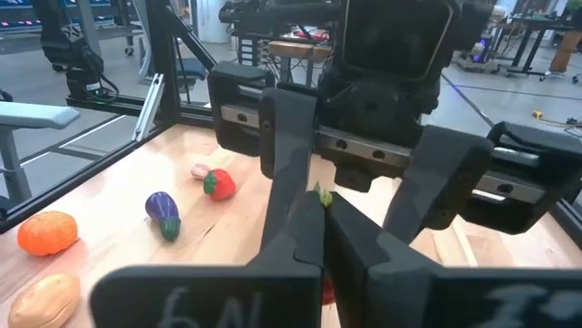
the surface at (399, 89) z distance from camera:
149 mm
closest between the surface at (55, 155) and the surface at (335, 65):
the surface at (335, 65)
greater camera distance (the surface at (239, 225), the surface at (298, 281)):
the surface at (239, 225)
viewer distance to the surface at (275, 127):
151 mm
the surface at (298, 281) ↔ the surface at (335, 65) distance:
143 mm
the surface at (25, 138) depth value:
2206 mm
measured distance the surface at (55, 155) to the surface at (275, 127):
2460 mm
